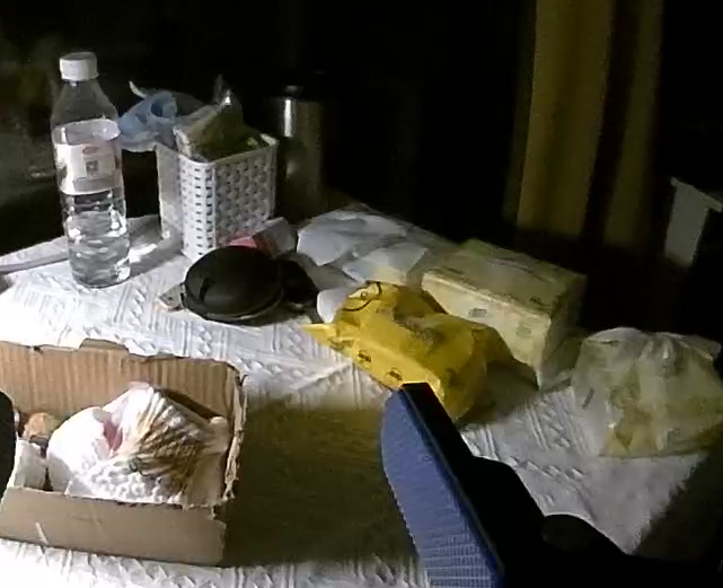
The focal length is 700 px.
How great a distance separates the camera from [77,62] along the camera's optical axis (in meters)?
0.529

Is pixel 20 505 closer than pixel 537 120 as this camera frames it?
Yes

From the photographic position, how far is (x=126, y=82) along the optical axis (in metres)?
0.691

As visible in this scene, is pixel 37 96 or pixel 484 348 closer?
pixel 484 348

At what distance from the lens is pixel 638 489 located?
483 mm

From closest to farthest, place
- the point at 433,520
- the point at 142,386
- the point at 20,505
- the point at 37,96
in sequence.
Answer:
the point at 433,520
the point at 20,505
the point at 142,386
the point at 37,96

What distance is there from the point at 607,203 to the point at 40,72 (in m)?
0.826

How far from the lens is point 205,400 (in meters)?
0.472

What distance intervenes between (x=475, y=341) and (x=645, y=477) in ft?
0.581

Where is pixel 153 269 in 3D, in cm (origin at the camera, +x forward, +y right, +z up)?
(67.5, -20.7, 2.4)

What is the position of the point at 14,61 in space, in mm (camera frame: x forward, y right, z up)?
(612, -348, 235)

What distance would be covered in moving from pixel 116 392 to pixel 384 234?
322mm

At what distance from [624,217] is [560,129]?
0.742 feet

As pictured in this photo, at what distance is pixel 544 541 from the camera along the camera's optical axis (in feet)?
0.293

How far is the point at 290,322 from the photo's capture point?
62.2cm

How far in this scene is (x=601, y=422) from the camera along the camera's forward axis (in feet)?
1.663

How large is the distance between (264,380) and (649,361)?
307 mm

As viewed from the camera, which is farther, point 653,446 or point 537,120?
point 537,120

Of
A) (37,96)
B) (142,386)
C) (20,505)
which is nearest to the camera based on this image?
(20,505)

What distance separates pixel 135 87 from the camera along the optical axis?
0.685 metres

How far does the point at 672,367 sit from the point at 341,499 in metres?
0.275

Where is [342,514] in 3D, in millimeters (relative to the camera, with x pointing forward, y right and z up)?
(449, -8, -147)

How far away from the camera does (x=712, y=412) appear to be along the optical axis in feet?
1.632
